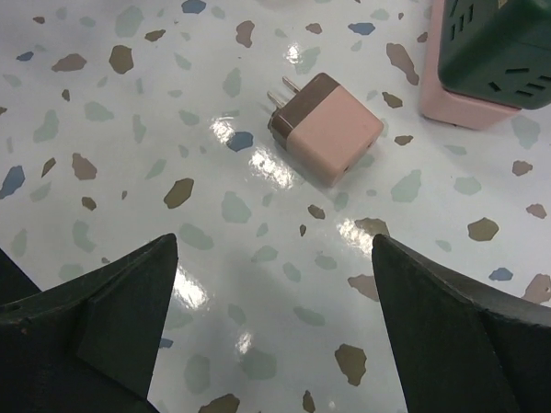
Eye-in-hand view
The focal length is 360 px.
The gripper needs to line up with the pink power strip at 441,105; what side-to-side move does that take? A rough figure will do.
=> 9 cm right
What's the range from the camera to the pink power strip at 441,105? A rough figure will do.
=> 18 cm
